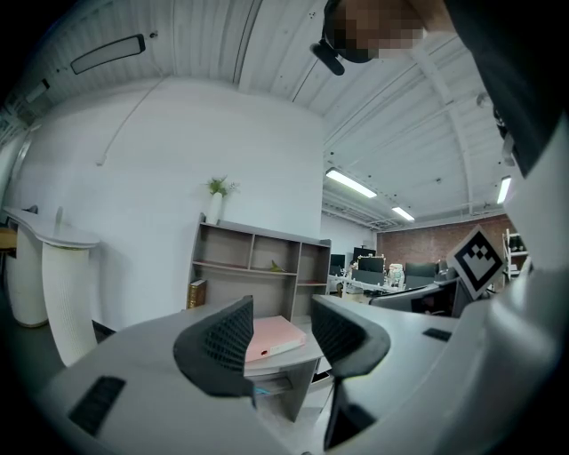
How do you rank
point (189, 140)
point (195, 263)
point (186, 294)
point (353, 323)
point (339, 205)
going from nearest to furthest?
point (353, 323)
point (195, 263)
point (186, 294)
point (189, 140)
point (339, 205)

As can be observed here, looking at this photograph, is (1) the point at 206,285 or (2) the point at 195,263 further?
(1) the point at 206,285

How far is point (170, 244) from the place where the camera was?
677mm

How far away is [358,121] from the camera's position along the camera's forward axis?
4.267ft

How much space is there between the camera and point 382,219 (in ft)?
13.234

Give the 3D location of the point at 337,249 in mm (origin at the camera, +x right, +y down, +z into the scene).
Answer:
(1736, 598, 4085)

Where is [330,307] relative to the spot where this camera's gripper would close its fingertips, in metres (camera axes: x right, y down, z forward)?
(0.028, 0.005, -0.019)

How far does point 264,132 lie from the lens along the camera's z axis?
3.327 ft

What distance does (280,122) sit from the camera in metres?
1.095

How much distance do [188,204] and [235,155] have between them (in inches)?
19.46

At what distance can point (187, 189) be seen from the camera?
0.750m

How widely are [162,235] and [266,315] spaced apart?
2.835 feet

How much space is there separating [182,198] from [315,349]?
3.727 ft

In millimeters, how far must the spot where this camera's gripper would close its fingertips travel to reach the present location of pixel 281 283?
851

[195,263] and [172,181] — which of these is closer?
[195,263]

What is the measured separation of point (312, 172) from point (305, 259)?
0.768m

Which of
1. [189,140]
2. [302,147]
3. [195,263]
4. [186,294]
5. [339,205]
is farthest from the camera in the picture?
[339,205]

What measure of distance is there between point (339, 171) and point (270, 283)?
183.4 cm

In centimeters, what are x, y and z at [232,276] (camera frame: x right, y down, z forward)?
(-31.8, 29.1, 78.8)

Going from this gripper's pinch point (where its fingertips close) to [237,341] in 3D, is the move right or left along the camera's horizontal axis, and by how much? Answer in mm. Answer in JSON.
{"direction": "left", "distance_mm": 44}

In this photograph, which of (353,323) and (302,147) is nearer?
(353,323)

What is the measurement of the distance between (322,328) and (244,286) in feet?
2.670

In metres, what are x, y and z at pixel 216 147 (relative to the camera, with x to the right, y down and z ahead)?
(-0.500, -0.630, 0.850)

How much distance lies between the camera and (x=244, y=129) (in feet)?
3.119

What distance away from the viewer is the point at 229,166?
0.873 metres

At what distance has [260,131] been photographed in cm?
99.9

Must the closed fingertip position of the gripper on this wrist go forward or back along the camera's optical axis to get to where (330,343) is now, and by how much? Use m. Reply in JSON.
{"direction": "back", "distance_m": 0.027}
